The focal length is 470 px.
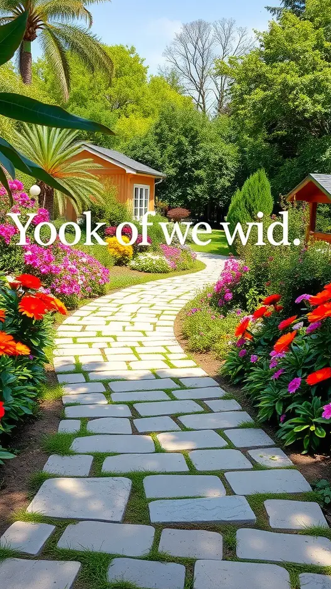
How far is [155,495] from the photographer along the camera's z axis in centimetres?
239

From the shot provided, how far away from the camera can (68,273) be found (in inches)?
300

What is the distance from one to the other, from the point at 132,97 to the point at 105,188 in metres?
19.8

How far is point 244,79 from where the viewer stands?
19.7 m

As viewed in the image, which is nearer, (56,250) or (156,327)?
(156,327)

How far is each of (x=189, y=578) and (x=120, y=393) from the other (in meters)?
2.16

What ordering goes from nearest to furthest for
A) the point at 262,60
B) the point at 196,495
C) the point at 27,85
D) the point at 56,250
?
the point at 196,495 → the point at 56,250 → the point at 27,85 → the point at 262,60

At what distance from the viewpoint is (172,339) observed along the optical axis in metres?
5.84

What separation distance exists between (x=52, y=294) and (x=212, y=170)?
709 inches

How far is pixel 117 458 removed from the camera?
2.77 meters

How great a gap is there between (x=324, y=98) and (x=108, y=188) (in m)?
8.83

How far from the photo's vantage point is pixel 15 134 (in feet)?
41.0

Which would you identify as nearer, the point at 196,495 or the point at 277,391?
the point at 196,495

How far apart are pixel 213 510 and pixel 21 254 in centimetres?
605

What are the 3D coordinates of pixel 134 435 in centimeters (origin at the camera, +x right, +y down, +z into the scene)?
(-20, 93, 310)

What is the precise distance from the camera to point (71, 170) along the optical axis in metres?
13.2

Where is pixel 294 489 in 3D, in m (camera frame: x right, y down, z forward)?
(0.67, 1.01, 2.43)

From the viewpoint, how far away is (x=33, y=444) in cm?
294

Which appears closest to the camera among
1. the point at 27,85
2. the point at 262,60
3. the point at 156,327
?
the point at 156,327

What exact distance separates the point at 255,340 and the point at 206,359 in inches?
37.7

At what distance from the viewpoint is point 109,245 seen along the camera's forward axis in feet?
42.5

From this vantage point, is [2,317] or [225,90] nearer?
[2,317]

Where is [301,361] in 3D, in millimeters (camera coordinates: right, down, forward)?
(917, 448, 3164)
